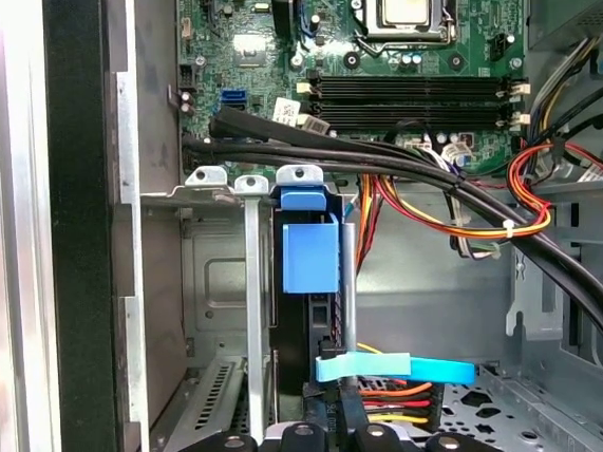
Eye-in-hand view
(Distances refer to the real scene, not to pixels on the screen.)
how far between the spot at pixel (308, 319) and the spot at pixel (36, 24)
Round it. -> 0.30 meters.
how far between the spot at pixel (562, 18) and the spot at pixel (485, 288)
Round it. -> 0.19 meters.
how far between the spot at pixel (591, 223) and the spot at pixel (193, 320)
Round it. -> 0.26 meters.
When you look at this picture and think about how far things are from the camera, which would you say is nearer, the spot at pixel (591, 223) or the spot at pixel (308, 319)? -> The spot at pixel (308, 319).
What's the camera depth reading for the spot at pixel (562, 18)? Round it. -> 0.27 meters.
